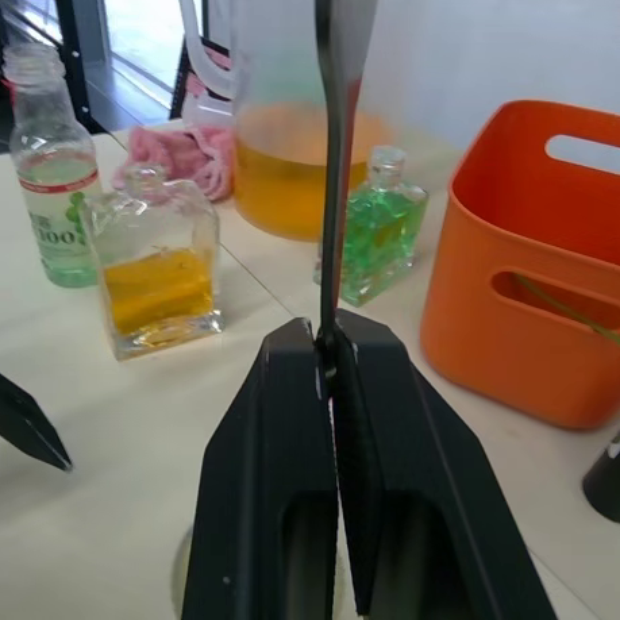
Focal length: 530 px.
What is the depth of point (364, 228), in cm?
45.1
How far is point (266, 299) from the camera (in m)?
0.483
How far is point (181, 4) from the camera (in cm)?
48.4
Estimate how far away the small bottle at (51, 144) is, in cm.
42.3
